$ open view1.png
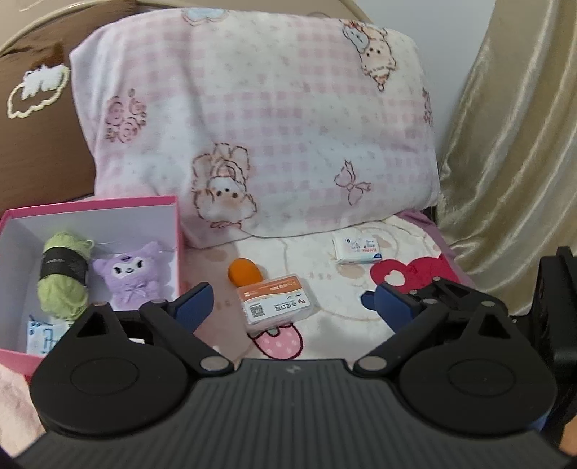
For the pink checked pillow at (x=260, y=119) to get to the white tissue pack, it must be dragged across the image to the right.
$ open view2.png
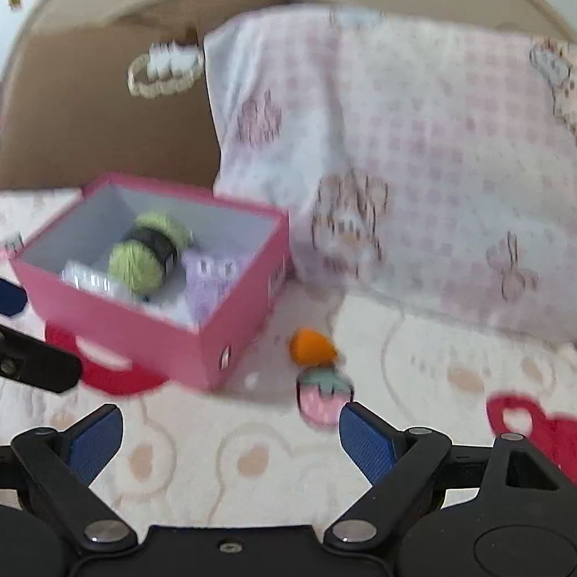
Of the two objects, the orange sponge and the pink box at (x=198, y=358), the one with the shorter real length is the orange sponge.
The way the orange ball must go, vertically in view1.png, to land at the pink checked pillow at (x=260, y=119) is up.
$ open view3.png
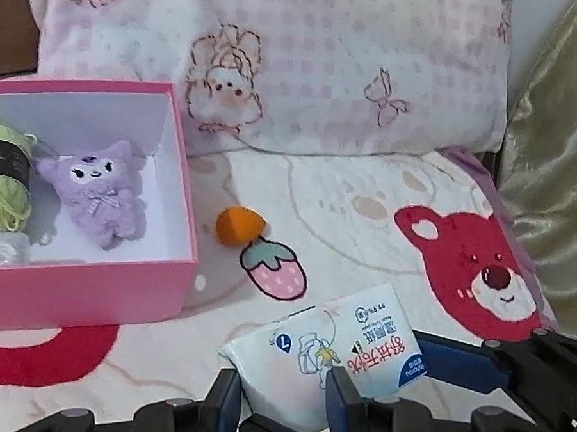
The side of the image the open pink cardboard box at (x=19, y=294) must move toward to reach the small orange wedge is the right.
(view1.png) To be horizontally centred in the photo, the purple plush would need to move right.
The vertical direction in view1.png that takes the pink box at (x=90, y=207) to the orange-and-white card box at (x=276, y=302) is down.
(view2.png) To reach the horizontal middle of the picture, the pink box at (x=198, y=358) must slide right.
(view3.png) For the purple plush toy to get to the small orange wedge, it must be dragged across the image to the right.
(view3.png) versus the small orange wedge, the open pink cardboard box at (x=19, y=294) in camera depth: closer
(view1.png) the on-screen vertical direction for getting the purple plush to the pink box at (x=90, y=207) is up
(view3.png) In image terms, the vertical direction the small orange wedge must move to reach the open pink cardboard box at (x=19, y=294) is down.
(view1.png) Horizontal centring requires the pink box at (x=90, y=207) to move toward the right.
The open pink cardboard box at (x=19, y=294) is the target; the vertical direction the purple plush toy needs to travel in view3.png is down.
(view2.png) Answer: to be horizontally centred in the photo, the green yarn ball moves right.
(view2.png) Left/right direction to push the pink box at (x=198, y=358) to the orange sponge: right.
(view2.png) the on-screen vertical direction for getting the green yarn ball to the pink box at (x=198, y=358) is down
